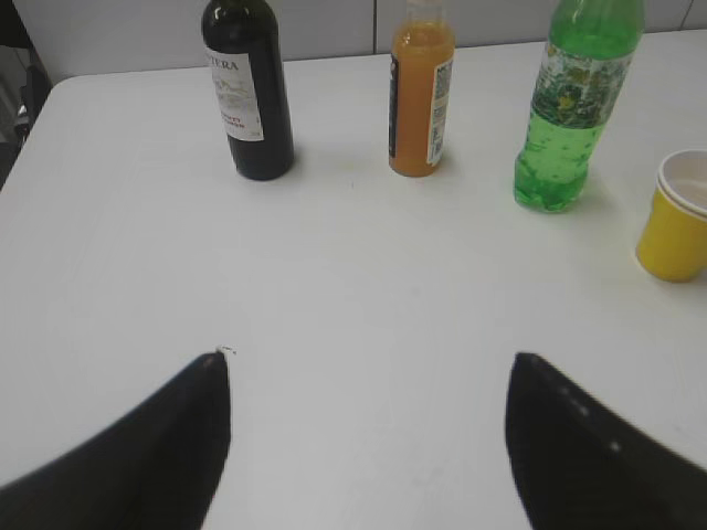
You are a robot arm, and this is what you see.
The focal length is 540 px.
Operator: Where does the paper cup sit laterally compared with the fingertips? Reply in plain English.
Robot: Maybe 8.5 in to the right.
Operator: How far apart are the jaw tips and the sprite? Reply in plain English.
Robot: 12.9 in from the fingertips.
Operator: Along the tool's pointing axis, how far past the tip is the paper cup? Reply in plain English.
Robot: 10.3 in in the pointing direction.
